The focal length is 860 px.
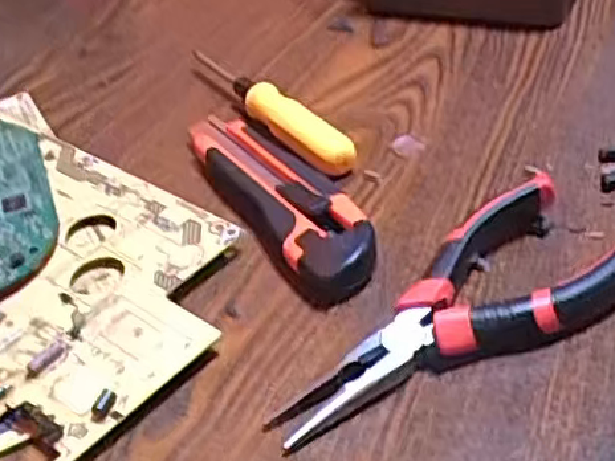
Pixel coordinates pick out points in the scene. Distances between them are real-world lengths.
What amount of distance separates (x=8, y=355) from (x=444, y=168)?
0.702 ft

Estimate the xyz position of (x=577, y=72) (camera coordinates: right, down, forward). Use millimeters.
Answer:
(147, -86, 468)

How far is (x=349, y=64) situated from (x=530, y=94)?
0.354ft

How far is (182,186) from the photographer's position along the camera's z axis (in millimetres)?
429

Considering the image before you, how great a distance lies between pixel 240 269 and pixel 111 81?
0.21 m

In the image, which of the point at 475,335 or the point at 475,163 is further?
the point at 475,163

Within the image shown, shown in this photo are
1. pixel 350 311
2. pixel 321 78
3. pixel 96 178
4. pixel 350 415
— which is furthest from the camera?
pixel 321 78

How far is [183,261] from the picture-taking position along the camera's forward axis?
0.37 metres

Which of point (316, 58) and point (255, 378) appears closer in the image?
point (255, 378)

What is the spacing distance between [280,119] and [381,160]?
0.198 ft

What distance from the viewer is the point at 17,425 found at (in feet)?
1.04

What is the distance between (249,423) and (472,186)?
0.16 m

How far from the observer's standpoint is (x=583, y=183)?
0.39 metres

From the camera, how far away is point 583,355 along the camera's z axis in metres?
0.32

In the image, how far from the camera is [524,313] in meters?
0.32

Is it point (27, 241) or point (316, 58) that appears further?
point (316, 58)

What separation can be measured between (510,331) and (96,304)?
16.7cm

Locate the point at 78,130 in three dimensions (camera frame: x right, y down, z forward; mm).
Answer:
(-129, -56, 488)

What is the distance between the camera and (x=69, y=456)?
0.981 feet

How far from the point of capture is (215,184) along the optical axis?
1.387 ft

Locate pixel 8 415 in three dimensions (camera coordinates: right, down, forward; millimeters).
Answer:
(-108, 67, 315)

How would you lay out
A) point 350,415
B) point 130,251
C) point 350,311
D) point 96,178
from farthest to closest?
point 96,178, point 130,251, point 350,311, point 350,415

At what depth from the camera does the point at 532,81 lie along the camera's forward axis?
46.6 cm
